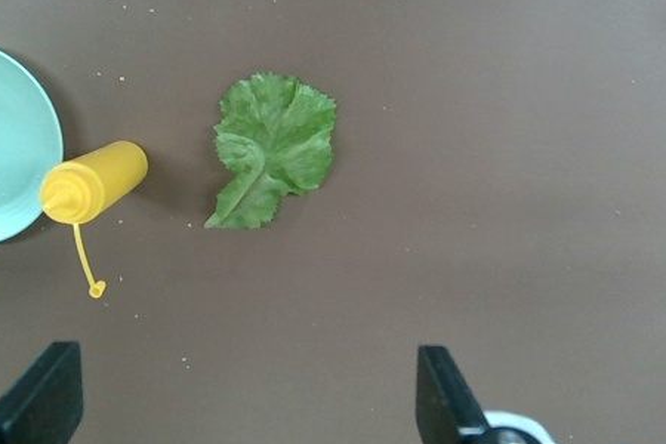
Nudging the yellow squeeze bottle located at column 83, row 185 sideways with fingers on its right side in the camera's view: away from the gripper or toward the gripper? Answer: Away from the gripper
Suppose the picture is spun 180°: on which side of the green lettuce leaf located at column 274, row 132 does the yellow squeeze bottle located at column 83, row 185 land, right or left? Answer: Right
